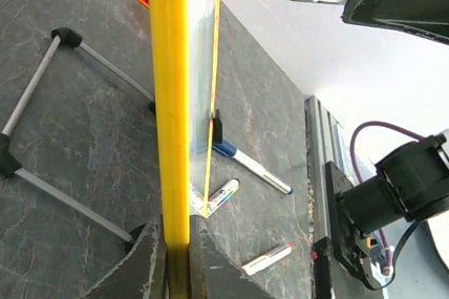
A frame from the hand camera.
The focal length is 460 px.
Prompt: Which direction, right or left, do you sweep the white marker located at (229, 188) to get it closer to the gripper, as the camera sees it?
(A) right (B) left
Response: B

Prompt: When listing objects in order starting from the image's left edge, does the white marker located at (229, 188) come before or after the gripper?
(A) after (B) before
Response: A

